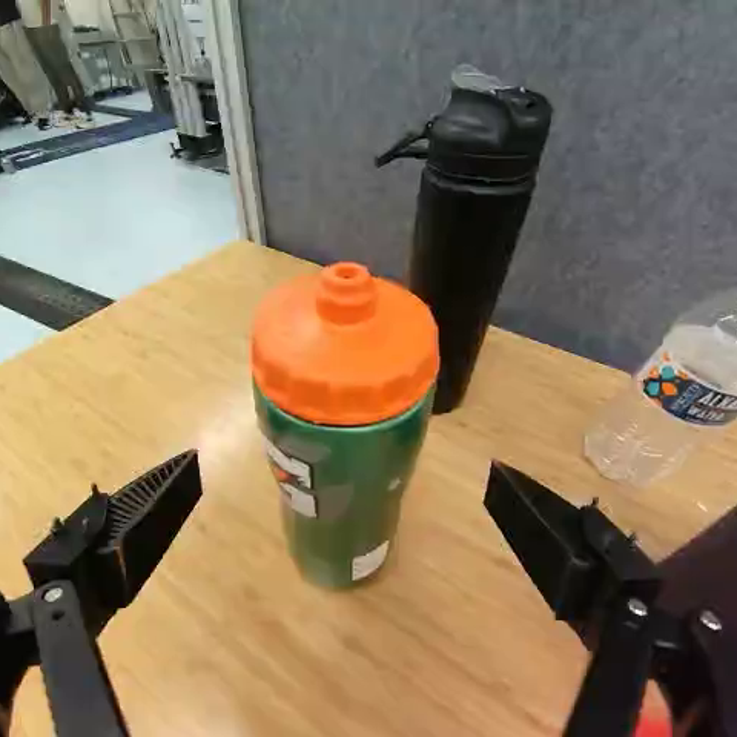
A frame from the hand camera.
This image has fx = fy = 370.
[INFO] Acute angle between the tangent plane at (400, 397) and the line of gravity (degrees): 16
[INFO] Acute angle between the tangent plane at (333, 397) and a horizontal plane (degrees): 68
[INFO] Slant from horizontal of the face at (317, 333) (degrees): 16
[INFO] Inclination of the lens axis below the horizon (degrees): 44
